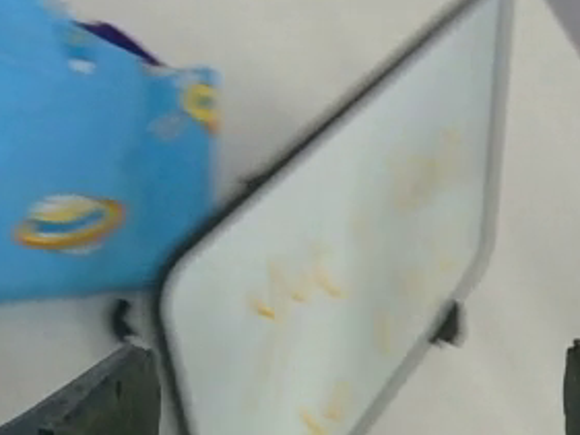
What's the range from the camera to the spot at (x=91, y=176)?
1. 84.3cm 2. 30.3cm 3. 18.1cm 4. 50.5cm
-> 4
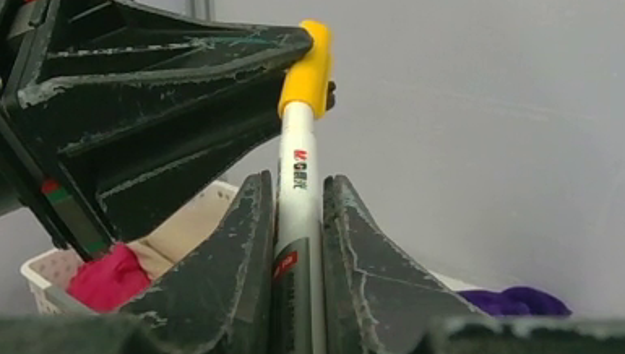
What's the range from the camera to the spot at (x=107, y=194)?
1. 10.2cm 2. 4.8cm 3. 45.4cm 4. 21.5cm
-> 4
